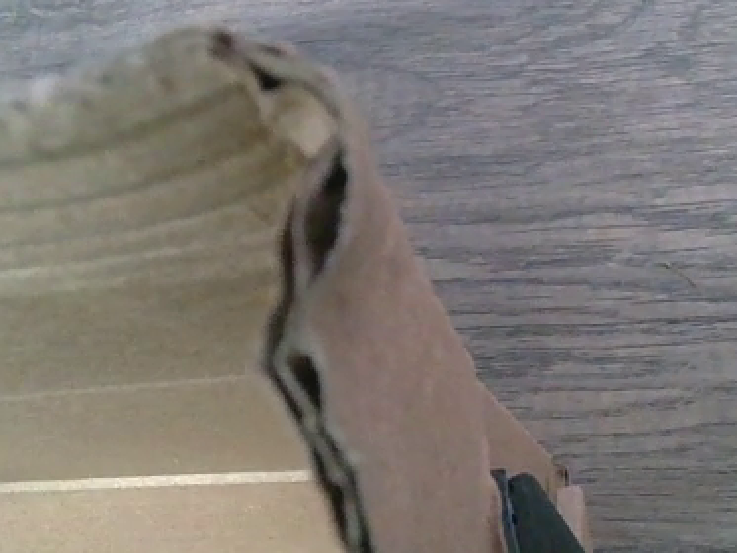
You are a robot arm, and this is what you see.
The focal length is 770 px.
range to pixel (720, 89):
20 cm.
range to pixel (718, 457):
18 cm.
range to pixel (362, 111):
24 cm.
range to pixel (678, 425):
18 cm.
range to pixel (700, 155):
20 cm.
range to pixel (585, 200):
21 cm.
